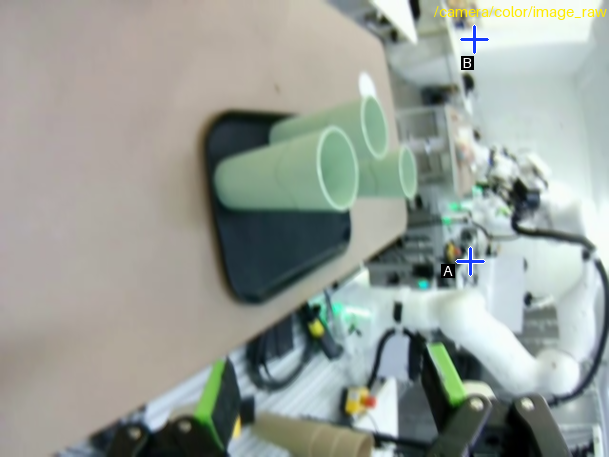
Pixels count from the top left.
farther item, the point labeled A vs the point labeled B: The point labeled B
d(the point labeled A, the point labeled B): 2.491 m
